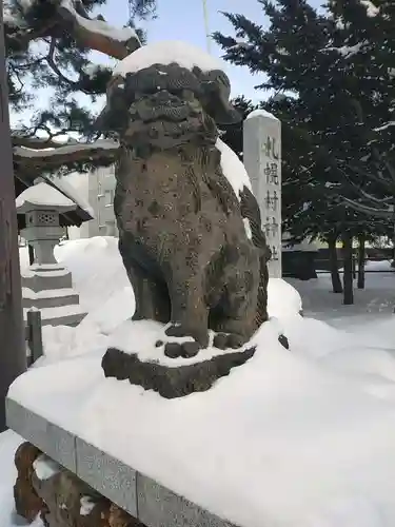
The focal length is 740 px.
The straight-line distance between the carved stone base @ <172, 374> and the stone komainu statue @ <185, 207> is 55 cm.
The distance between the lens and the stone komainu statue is 245 cm.
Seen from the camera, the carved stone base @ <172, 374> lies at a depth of 236 cm.
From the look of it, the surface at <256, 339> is 266 cm from the camera.
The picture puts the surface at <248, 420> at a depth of 222 cm.
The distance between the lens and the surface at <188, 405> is 232 cm.
